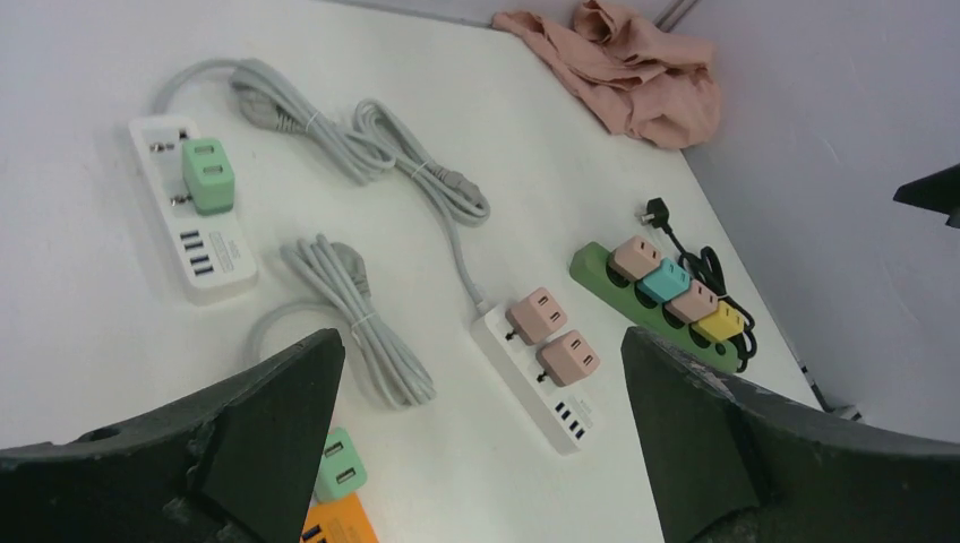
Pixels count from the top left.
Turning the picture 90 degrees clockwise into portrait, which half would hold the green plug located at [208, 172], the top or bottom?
top
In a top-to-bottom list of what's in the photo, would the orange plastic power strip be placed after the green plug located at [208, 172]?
yes
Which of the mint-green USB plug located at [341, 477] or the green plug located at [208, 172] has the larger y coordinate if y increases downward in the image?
the mint-green USB plug
